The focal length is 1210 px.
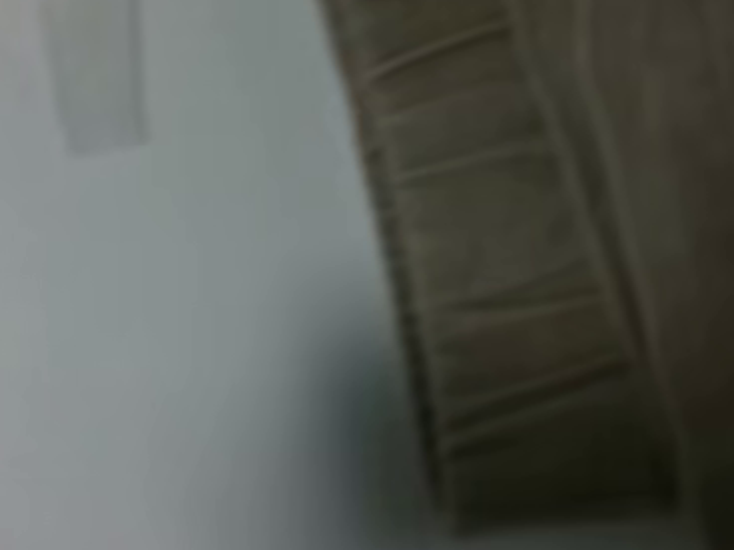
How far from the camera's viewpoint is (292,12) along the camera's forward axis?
0.22m

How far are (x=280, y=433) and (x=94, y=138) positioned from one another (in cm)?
6.3

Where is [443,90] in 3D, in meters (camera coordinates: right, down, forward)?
(0.013, -0.031, 0.202)

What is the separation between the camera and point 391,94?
0.668 feet

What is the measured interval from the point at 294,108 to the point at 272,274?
0.101 feet

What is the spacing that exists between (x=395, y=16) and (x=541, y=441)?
77mm

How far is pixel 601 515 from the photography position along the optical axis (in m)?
0.21

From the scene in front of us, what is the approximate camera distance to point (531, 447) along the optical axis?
0.696ft

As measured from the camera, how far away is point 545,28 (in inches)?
7.85

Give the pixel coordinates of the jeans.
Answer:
(683,88)

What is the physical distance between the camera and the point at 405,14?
0.661 feet

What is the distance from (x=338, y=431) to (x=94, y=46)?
0.272ft

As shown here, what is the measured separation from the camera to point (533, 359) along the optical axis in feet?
0.68

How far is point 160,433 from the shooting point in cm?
22.1

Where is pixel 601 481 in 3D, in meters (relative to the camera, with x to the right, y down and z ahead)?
(0.040, 0.035, 0.212)
